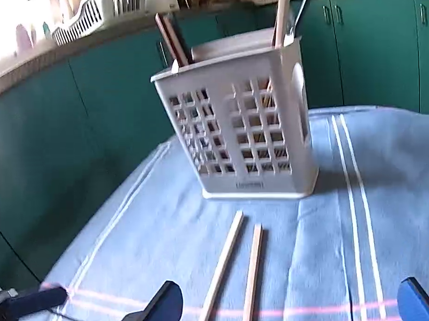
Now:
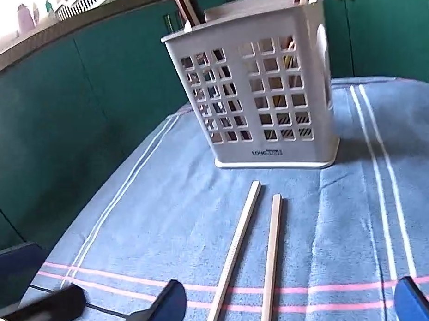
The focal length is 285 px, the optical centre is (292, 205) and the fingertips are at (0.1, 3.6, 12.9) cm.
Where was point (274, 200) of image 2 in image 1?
[255, 230]
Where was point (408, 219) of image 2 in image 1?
[379, 246]
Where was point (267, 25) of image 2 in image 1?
[246, 67]
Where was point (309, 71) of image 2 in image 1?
[285, 110]
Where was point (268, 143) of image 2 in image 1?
[251, 176]
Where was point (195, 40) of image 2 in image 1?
[181, 80]
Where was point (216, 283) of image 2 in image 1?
[201, 306]
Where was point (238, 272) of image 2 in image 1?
[221, 296]
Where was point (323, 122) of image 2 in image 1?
[299, 157]
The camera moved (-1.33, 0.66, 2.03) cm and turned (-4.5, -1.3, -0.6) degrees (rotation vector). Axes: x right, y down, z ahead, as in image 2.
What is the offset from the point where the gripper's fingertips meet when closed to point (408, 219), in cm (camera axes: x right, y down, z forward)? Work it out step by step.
Match in image 1: (379, 246)
Lens distortion: too large to triangulate
Depth by eye: about 21.1 cm
Right of the camera: about 9.2 cm
Down from the camera: about 1.2 cm
From the fingertips = (right, down, depth) - fingertips = (9.2, 1.2, 21.1) - (0.1, 3.6, 12.9) = (9.1, -2.4, 8.2) cm
Would the fingertips close on that exact spot? no
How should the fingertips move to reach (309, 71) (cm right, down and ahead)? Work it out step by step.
Match in image 1: (285, 110)
Lens distortion: too large to triangulate
Depth by eye: about 21.1 cm
Right of the camera: about 1.4 cm
Down from the camera: about -10.7 cm
From the fingertips = (right, down, depth) - fingertips = (1.4, -10.7, 21.1) - (0.1, 3.6, 12.9) = (1.3, -14.3, 8.2) cm
Would the fingertips close on that exact spot? no
